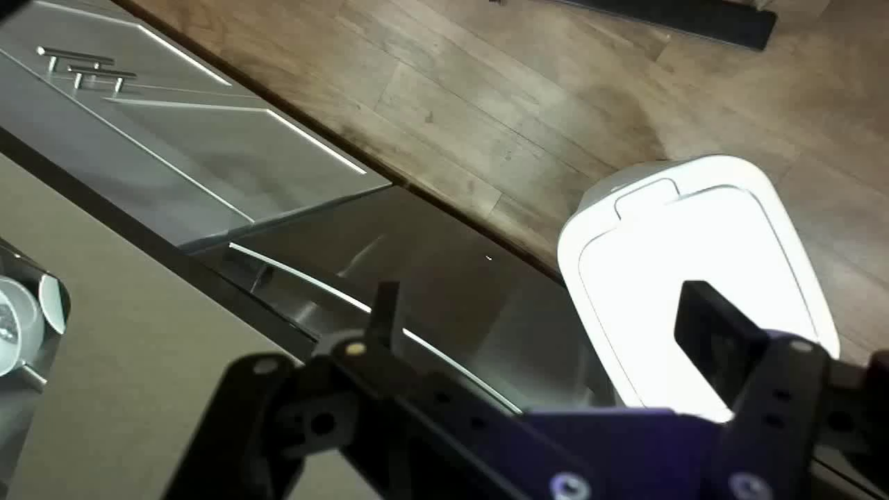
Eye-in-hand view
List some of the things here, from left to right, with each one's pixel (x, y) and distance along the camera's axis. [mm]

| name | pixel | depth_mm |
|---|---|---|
| white bowl | [28, 319] | 813 |
| gray kitchen cabinet | [133, 46] | 1221 |
| gray kitchen cabinet | [176, 207] | 733 |
| gray kitchen cabinet | [264, 165] | 1025 |
| stainless steel dishwasher | [478, 313] | 915 |
| white trash can | [626, 256] | 748 |

